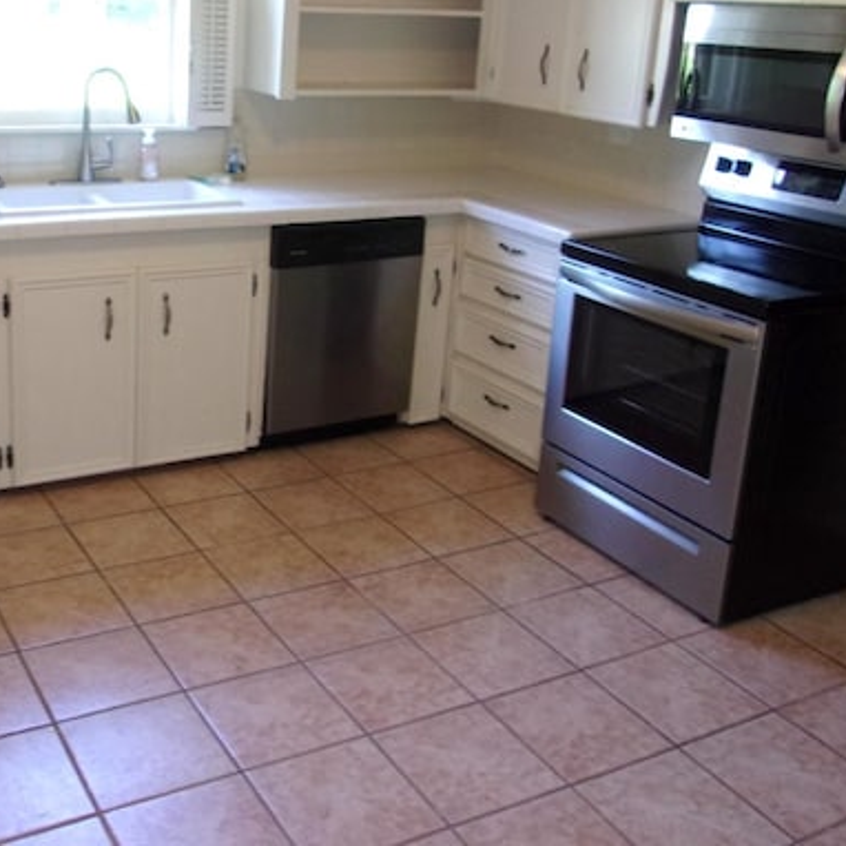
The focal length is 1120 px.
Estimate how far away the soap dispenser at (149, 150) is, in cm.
396.5
